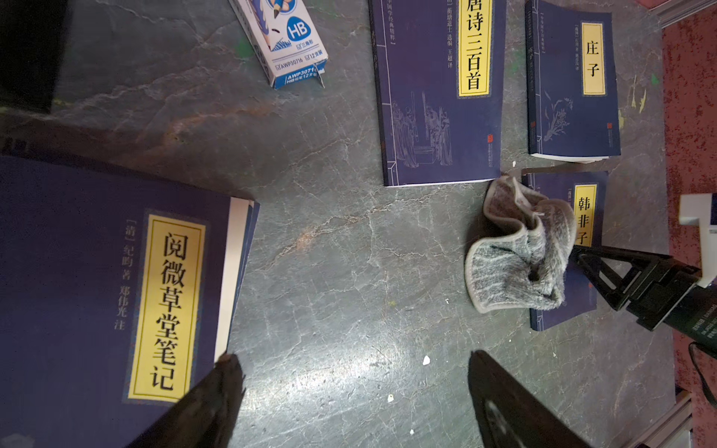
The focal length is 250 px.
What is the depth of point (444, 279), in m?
0.26
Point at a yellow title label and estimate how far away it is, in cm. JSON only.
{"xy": [160, 380], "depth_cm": 13.7}
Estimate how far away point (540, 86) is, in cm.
31.8
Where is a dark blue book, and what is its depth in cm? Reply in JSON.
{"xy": [581, 189], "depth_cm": 34.7}
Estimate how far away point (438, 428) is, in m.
0.26
